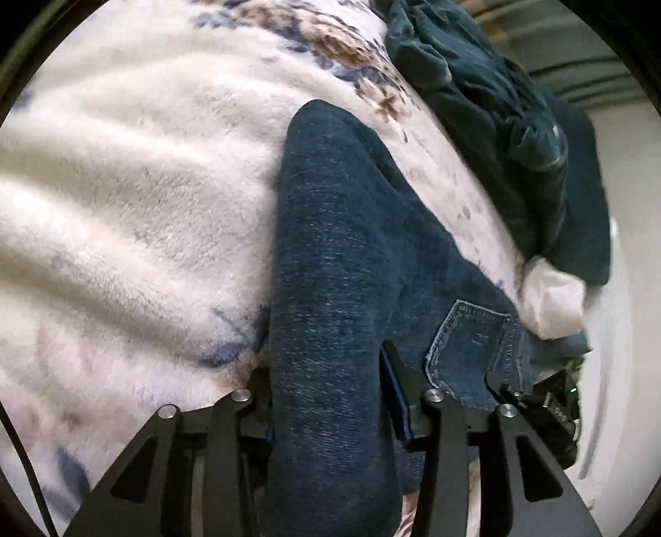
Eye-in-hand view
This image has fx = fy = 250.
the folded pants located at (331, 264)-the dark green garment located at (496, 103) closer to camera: The folded pants.
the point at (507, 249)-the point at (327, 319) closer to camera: The point at (327, 319).
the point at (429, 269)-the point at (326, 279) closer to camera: The point at (326, 279).
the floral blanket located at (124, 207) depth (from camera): 7.2 cm.
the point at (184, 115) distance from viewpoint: 9.0 cm.
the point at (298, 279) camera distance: 8.4 cm.
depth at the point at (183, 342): 8.4 cm.
